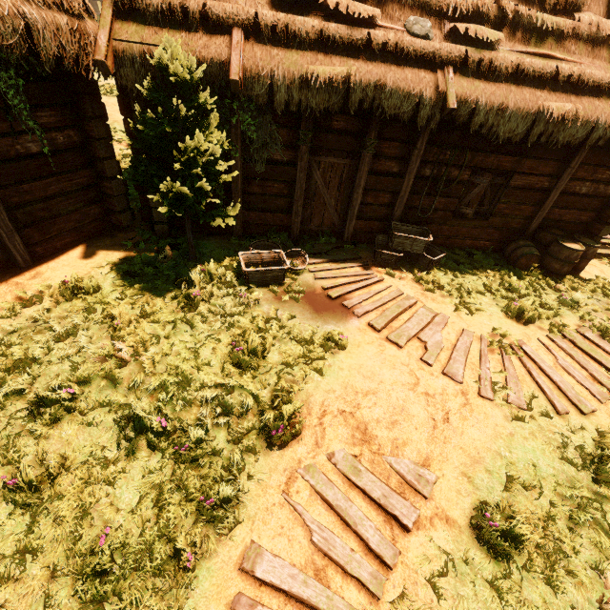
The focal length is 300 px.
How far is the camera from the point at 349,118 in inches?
250

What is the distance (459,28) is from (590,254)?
251 inches

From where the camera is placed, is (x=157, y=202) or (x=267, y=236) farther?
(x=267, y=236)

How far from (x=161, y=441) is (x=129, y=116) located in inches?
238

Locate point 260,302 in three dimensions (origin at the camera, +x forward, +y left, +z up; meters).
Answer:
(5.92, 0.86, 0.05)

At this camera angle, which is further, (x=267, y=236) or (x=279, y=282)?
(x=267, y=236)

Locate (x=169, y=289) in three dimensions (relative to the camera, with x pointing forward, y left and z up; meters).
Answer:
(5.84, 2.60, 0.30)

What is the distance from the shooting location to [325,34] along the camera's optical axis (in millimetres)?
5492

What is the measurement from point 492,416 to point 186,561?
14.6 feet

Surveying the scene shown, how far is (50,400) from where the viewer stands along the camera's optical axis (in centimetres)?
401

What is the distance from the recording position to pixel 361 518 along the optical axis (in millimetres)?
3729

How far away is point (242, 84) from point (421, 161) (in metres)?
4.21

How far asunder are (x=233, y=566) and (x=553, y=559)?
12.0 ft

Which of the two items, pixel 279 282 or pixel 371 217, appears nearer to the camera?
pixel 279 282

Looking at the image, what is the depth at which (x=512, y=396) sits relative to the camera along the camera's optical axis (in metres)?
4.88

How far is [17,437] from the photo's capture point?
378cm

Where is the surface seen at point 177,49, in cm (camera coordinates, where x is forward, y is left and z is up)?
(457, 191, 384)

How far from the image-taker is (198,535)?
338cm

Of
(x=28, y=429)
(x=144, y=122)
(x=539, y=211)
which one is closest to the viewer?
(x=28, y=429)

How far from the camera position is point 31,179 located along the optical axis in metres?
5.47

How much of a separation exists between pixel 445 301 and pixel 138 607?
675 cm

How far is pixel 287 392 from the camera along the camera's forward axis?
15.0 ft

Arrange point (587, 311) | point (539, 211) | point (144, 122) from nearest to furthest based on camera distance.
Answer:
1. point (144, 122)
2. point (587, 311)
3. point (539, 211)
